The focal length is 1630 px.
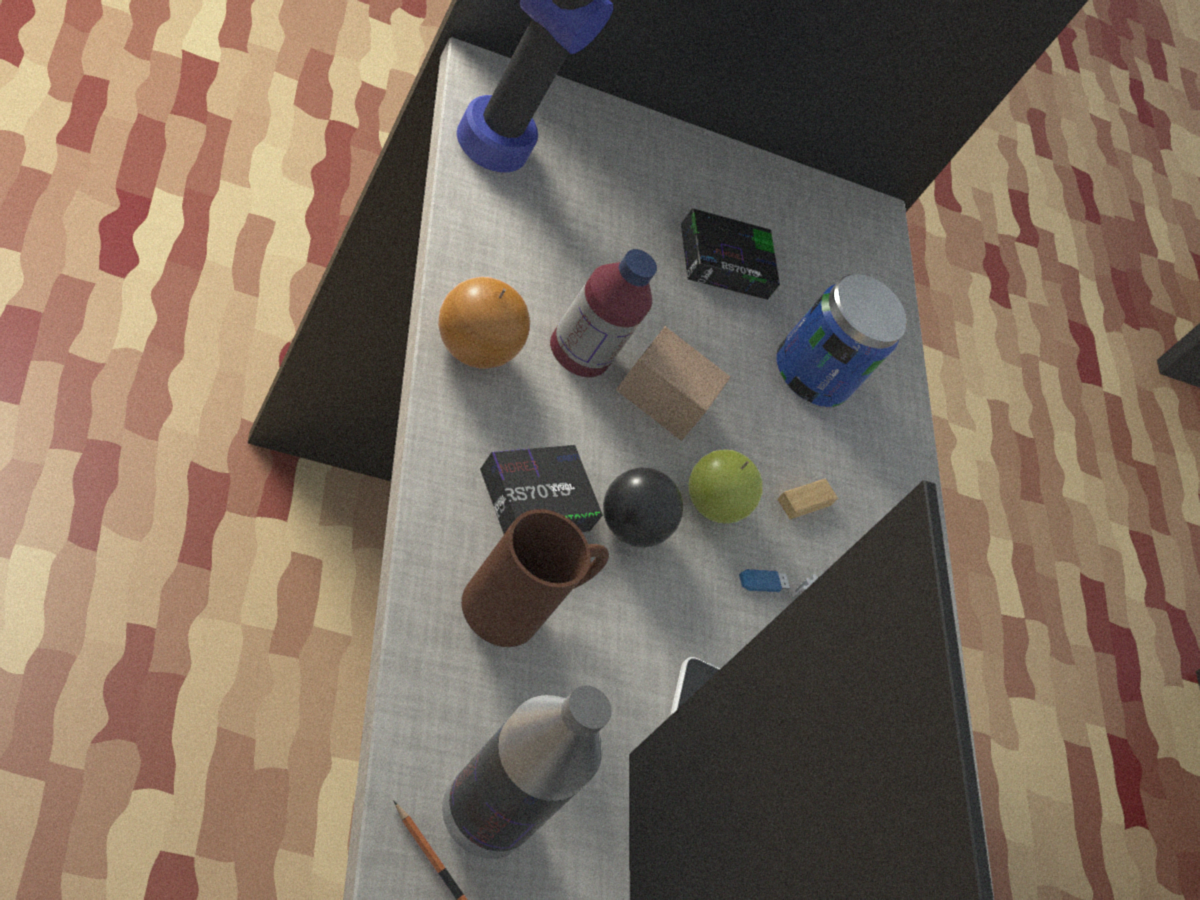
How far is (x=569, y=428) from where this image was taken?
4.645 ft

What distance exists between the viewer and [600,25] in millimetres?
1446

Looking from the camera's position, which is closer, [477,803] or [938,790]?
[938,790]

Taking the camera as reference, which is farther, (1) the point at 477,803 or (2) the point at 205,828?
(2) the point at 205,828

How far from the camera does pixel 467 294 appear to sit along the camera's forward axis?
1362 mm

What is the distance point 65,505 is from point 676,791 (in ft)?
3.975

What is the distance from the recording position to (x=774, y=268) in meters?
1.607

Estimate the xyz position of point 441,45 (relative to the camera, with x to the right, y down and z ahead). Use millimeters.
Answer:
(-159, -407, 1642)

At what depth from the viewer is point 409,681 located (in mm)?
1213

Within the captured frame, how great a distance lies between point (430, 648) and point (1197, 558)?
205.1 centimetres

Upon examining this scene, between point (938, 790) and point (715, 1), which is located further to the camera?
point (715, 1)

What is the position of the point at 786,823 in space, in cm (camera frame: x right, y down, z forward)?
(10.5, 21.0, 91.8)

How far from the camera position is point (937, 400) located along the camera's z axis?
284.1 centimetres

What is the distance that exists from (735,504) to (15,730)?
0.944m

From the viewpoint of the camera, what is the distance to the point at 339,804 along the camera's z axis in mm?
1965

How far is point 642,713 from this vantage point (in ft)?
4.217

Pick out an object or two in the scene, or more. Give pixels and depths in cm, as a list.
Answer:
- bottle [526,772]: 106.3 cm
- jar [841,340]: 149.0 cm

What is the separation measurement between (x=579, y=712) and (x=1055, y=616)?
1801mm
